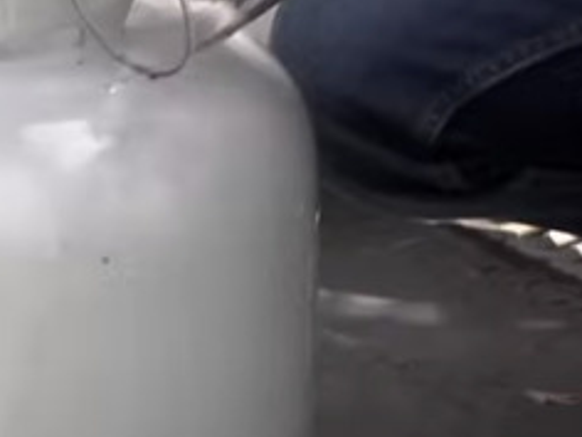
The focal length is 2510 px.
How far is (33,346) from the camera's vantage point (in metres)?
0.82

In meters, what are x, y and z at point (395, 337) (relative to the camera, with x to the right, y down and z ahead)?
(0.06, 0.06, 1.37)

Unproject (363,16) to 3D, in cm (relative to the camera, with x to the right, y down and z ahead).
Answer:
(3, -9, 108)

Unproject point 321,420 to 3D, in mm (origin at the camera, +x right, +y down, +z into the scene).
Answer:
(15, 102, 1267)

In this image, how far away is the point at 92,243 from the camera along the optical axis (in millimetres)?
816

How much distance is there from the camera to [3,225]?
81cm

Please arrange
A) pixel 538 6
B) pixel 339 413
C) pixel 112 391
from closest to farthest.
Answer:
1. pixel 112 391
2. pixel 538 6
3. pixel 339 413

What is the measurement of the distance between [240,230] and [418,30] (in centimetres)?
24

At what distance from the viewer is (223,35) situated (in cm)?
91

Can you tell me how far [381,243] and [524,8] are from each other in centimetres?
46

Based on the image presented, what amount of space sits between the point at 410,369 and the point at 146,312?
51 cm

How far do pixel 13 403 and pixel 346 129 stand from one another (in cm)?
32

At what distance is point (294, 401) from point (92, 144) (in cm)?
14

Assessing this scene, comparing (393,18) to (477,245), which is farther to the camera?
(477,245)

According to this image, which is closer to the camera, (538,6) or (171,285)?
(171,285)

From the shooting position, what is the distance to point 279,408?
89 centimetres

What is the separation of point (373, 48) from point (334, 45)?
1.0 inches

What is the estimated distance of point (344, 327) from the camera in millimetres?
1383

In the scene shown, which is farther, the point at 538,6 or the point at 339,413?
the point at 339,413

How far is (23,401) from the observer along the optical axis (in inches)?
32.4

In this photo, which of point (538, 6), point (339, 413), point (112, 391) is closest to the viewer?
point (112, 391)

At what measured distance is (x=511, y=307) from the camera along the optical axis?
4.61 ft

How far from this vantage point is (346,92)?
1086 millimetres
